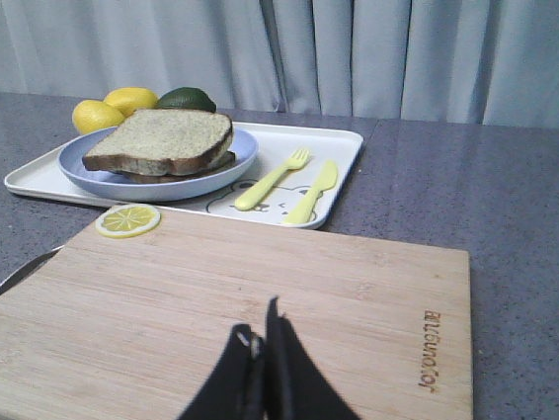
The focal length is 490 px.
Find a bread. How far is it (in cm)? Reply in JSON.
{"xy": [159, 142], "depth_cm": 50.2}
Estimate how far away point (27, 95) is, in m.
0.917
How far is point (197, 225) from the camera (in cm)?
44.0
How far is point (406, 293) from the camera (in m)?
0.344
